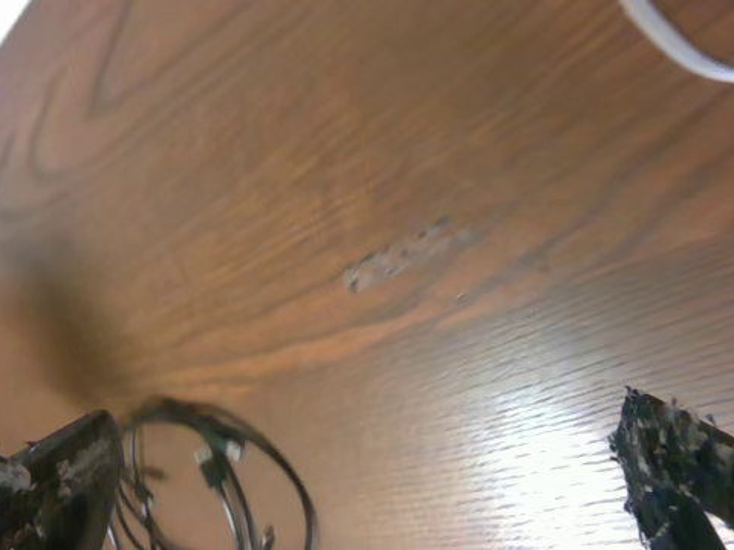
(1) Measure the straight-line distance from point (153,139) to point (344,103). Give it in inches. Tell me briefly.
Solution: A string stretched from point (153,139) to point (344,103) would measure 6.3 inches.
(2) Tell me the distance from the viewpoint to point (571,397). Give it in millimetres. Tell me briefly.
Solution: Point (571,397) sits 254 millimetres from the camera.
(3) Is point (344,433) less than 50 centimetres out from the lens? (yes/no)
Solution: yes
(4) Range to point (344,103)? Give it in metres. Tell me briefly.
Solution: From the viewpoint of this photo, point (344,103) is 0.279 metres away.
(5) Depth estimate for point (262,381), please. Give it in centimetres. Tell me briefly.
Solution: Seen from the camera, point (262,381) lies at a depth of 35.3 centimetres.
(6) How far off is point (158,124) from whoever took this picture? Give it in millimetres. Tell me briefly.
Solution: The z-distance from the camera to point (158,124) is 349 millimetres.
